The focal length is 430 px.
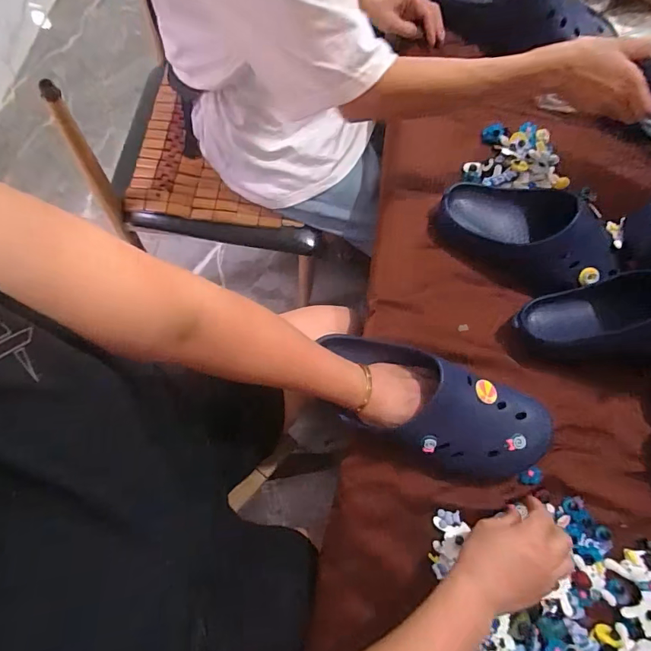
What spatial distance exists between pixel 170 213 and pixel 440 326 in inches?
21.99

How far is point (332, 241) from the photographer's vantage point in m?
1.184

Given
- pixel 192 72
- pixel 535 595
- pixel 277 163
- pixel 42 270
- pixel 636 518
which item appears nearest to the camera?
pixel 42 270

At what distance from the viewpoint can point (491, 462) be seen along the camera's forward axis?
1.589 feet

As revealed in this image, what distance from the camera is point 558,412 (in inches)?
21.44

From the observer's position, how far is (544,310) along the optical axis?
0.551 m

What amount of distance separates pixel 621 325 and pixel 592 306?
1.75 inches

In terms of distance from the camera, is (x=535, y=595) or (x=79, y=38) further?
(x=79, y=38)

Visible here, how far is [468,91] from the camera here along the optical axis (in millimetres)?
483

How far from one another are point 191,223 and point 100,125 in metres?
0.934

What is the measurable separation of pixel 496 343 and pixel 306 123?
1.558 feet

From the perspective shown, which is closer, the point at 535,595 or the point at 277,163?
the point at 535,595

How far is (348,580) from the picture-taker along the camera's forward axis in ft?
1.629

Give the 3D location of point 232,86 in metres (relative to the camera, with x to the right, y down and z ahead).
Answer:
(-0.141, -0.363, 0.653)

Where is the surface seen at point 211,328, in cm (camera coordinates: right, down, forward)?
(-9.1, 0.2, 34.6)

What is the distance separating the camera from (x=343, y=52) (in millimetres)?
446

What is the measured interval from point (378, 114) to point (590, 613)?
0.606 metres

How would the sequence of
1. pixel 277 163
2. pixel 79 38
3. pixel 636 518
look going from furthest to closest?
1. pixel 79 38
2. pixel 277 163
3. pixel 636 518

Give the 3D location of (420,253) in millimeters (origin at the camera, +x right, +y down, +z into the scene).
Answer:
(132, -100, 597)

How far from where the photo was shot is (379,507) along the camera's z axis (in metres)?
0.503

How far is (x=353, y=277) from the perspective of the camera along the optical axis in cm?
119.9

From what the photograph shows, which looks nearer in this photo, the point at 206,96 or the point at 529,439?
the point at 529,439

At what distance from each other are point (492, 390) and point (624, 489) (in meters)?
0.213
